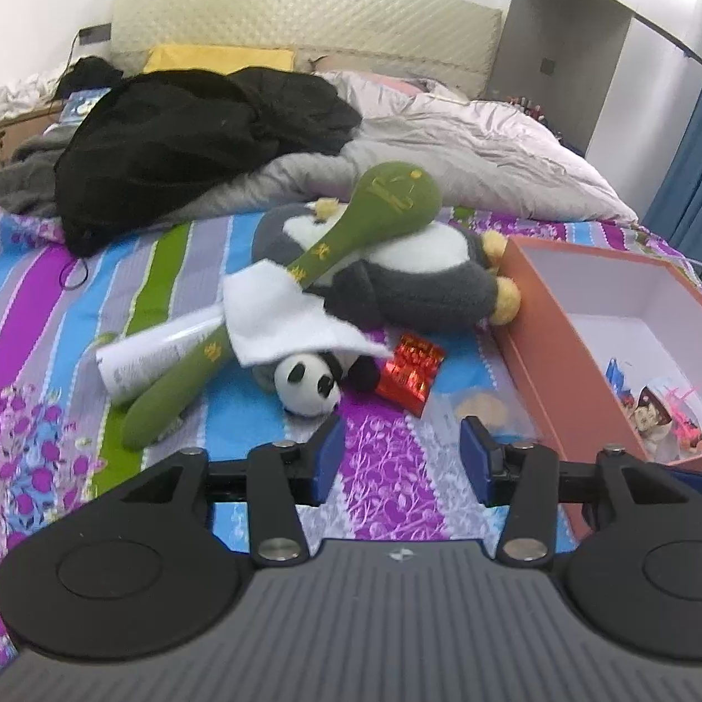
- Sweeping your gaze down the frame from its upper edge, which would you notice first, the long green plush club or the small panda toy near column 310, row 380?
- the long green plush club
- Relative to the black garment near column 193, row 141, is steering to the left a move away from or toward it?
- toward
